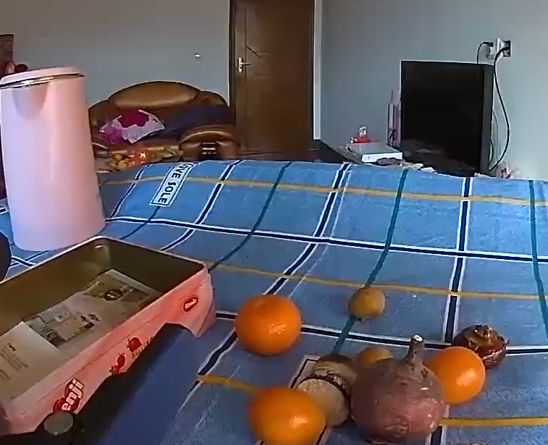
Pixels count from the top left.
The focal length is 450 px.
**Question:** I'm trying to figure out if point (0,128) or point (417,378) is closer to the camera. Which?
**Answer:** Point (417,378)

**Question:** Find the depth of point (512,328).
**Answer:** 0.30 metres

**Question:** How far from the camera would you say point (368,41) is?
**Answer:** 3.01 metres

